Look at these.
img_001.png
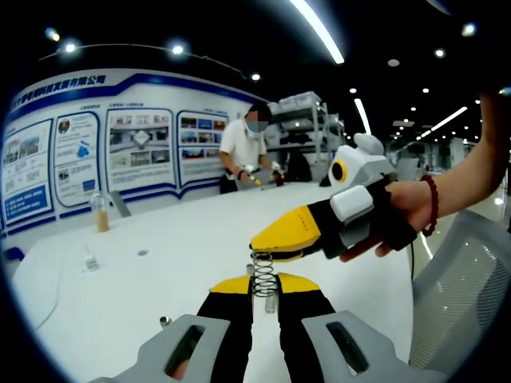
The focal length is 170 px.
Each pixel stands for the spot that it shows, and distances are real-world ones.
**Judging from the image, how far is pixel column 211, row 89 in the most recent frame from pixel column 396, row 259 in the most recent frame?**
Somewhere around 3.04 metres.

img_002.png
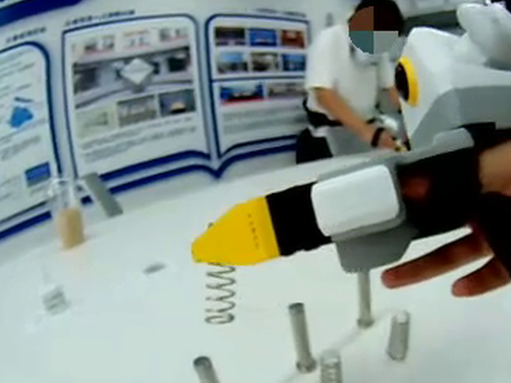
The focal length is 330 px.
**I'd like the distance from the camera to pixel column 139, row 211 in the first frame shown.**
About 1.74 metres.

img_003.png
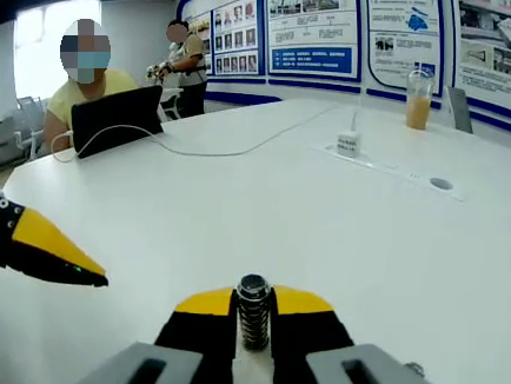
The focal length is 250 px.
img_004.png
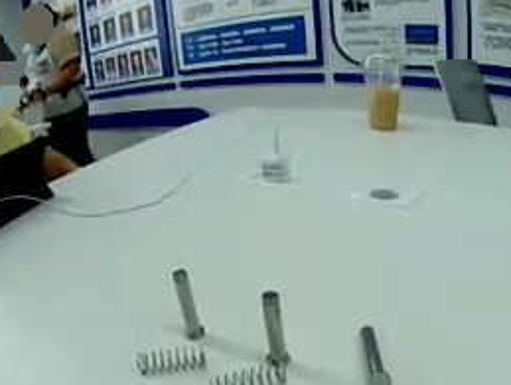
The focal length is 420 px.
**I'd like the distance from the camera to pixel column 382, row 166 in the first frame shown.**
It's roughly 0.15 metres from the lens.

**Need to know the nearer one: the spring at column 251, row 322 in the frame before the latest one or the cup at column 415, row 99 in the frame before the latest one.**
It's the spring.

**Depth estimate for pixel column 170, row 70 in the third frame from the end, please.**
About 2.15 metres.

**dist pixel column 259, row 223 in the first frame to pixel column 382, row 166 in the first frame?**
Estimated: 0.50 metres.

